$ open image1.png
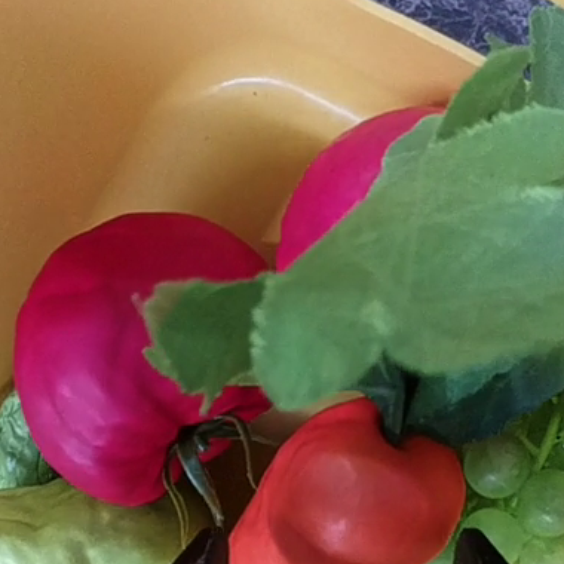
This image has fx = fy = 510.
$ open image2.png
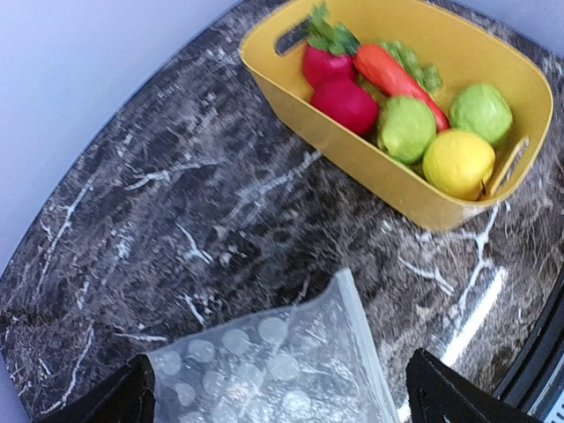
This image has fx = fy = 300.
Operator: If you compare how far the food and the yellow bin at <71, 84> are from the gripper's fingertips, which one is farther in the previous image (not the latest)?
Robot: The yellow bin
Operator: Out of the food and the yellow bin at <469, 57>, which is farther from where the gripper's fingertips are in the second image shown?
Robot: The yellow bin
